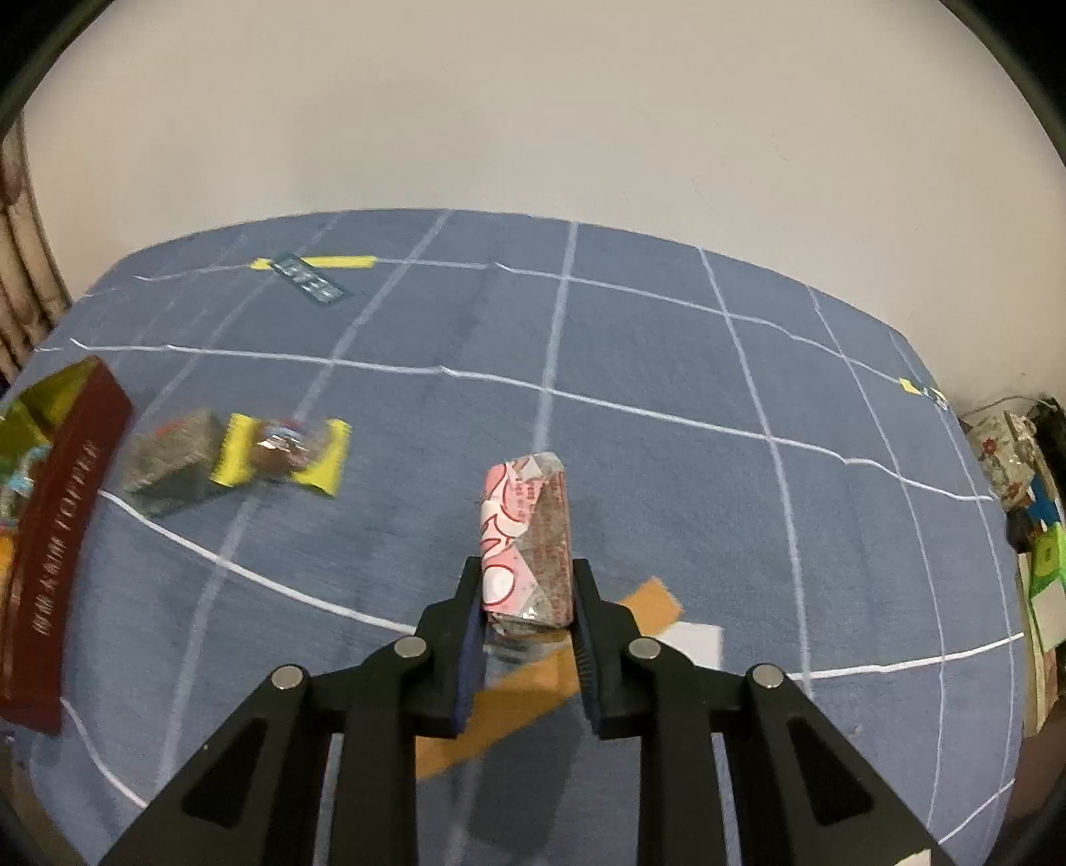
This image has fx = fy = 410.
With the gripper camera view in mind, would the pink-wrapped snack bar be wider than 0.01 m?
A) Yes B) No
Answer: A
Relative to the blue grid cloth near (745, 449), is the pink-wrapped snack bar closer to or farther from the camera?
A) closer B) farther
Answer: A
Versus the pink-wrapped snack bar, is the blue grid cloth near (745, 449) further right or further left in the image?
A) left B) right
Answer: B
